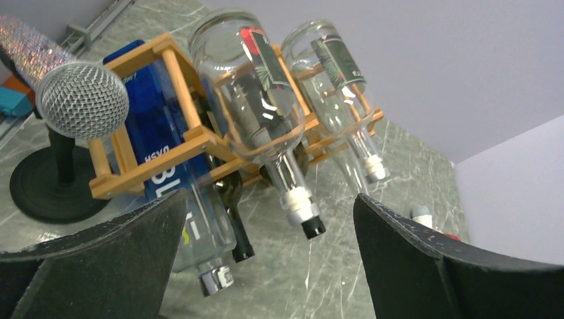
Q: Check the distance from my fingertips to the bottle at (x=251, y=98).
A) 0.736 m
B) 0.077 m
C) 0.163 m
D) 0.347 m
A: C
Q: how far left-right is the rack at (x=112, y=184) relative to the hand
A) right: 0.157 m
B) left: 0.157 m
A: B
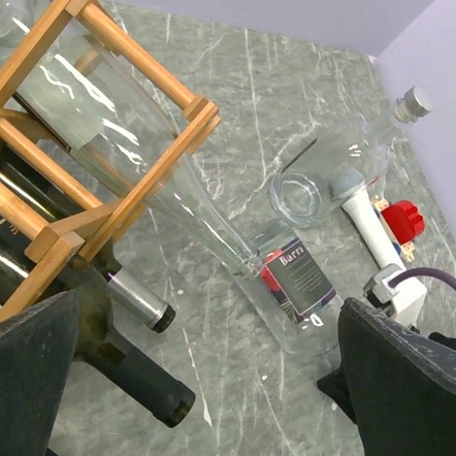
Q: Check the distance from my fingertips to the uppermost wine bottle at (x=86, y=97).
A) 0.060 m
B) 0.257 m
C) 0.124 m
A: B
